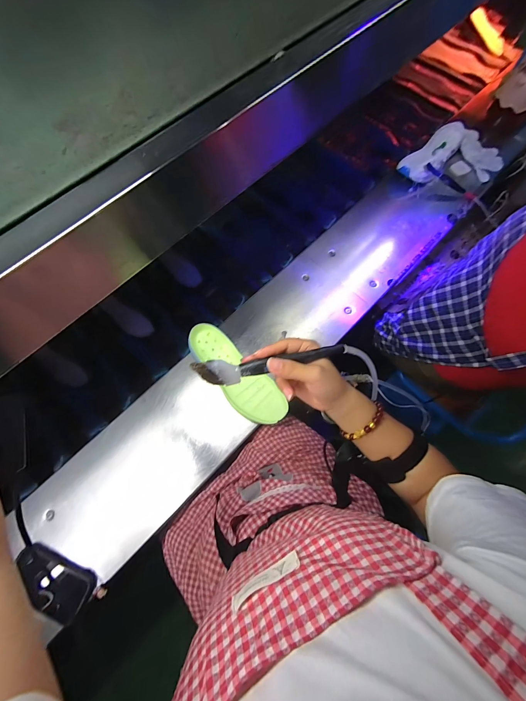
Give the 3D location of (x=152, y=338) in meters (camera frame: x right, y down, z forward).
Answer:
(-0.299, -0.033, 0.735)

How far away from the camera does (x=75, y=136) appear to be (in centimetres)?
30.8

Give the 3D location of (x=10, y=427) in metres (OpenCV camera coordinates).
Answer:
(-0.546, 0.166, 0.589)

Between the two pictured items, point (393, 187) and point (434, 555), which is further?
point (393, 187)

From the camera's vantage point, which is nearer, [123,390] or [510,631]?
[510,631]

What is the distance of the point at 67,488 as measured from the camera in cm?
57.7

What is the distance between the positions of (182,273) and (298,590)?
724 mm

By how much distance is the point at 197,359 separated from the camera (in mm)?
627

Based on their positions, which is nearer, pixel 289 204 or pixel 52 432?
pixel 52 432

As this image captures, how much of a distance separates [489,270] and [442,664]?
24.38 inches

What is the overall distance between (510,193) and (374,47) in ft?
2.435

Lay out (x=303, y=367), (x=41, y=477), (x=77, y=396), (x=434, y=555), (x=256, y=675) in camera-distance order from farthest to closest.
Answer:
(x=77, y=396) → (x=41, y=477) → (x=303, y=367) → (x=434, y=555) → (x=256, y=675)

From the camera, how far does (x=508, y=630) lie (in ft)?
0.494

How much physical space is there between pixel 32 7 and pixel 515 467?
2.136m

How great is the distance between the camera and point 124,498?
64.2 cm

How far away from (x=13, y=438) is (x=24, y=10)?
788 mm

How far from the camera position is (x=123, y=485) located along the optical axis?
63.6 centimetres

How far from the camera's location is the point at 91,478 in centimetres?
59.2

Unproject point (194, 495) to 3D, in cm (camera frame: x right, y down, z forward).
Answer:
(-14.9, 31.9, 59.7)

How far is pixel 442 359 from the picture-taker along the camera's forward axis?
662 millimetres

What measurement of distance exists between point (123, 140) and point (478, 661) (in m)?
0.504

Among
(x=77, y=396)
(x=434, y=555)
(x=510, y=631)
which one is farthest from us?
(x=77, y=396)

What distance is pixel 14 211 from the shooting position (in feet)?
0.880
